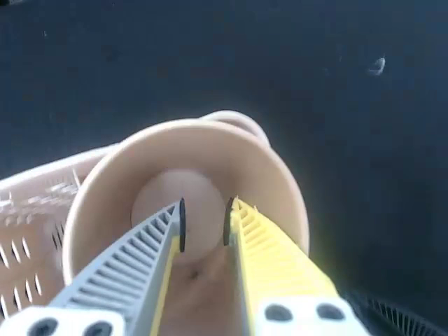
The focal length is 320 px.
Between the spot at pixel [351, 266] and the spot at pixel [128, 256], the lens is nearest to the spot at pixel [128, 256].
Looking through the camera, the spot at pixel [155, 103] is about 305 mm away.
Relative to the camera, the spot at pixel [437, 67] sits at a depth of 354 mm.
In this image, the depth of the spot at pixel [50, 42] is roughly 309 mm.
